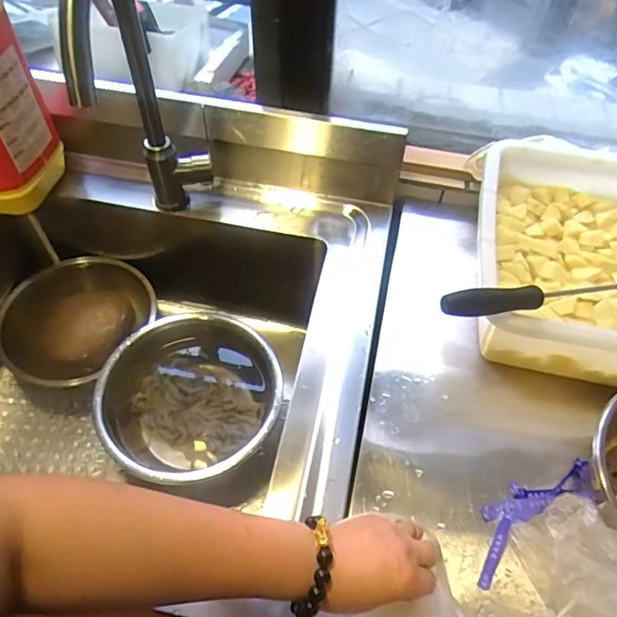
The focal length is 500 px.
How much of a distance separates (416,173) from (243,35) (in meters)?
0.395

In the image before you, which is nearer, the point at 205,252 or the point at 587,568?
the point at 587,568

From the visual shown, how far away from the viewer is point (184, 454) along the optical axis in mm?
722

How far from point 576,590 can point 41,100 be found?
2.539 feet

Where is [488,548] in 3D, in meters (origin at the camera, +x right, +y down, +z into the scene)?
(0.174, 0.233, 0.478)

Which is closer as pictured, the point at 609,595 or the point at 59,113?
the point at 609,595

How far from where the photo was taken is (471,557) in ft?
1.557

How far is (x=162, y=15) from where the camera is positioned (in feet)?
2.492

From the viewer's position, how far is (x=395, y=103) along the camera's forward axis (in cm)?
88.0

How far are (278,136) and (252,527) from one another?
50.4 cm

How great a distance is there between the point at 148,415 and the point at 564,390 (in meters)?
0.561

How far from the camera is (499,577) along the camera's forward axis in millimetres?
466

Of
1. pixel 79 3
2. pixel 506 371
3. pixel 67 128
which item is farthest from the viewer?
pixel 67 128

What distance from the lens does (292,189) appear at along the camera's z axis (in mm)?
728

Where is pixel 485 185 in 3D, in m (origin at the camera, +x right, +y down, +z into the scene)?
(0.204, -0.142, 0.572)

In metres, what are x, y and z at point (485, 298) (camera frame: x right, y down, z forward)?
(0.164, -0.010, 0.459)

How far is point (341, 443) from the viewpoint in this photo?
532 millimetres

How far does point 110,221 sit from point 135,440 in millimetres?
326

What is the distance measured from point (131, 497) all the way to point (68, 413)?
495 millimetres

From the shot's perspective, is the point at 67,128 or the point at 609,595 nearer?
the point at 609,595

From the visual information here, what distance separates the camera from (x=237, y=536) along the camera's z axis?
341 millimetres

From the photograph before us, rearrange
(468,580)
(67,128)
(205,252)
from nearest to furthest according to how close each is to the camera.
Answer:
(468,580)
(67,128)
(205,252)

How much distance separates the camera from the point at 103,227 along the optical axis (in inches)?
30.25
